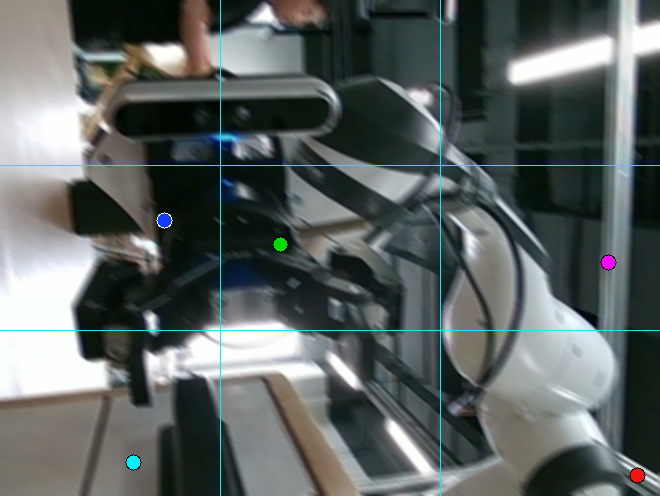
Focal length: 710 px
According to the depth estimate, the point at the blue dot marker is 13 in from the camera.
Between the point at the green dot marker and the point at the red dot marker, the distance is 59 in.
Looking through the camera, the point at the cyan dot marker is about 11 in away.
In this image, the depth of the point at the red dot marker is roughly 61 in.
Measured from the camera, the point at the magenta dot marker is 65 in away.
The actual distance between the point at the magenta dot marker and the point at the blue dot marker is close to 59 in.
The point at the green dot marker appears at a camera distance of 13 in.
